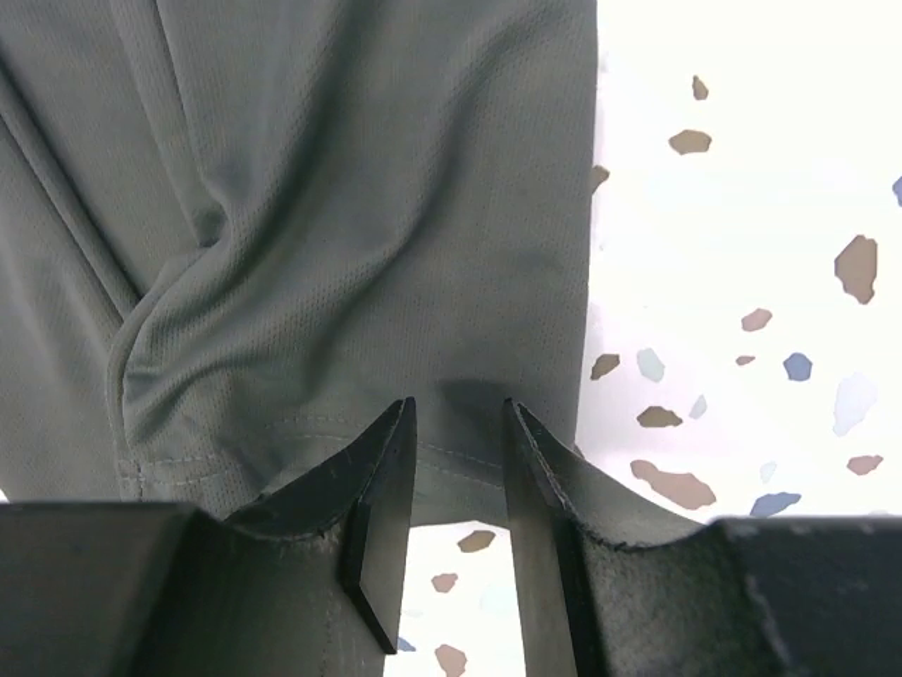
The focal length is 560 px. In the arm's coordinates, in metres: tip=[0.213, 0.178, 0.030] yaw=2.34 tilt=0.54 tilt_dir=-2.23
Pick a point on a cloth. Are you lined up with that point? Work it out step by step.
Cloth: at (289, 217)
Spot straight below the gripper: (463, 384)
Offset right in the picture ≈ -0.050 m
Offset up in the picture ≈ 0.049 m
Picture right, in the arm's axes = (cos(yaw), sin(yaw)) = (cos(2.34), sin(2.34)) = (-0.696, 0.718)
Picture up, in the arm's axes = (-sin(yaw), cos(yaw)) = (-0.718, -0.696)
Move = offset right · picture right + offset up · picture up = -0.050 · (-0.696, 0.718) + 0.049 · (-0.718, -0.696) = (0.000, -0.070) m
Goal = tip + move = (0.213, 0.178) + (0.000, -0.070) = (0.213, 0.108) m
Length of the move = √(0.000² + (-0.070)²) = 0.070 m
Lined up (within 0.02 m)? 0.070 ≥ 0.02, so no
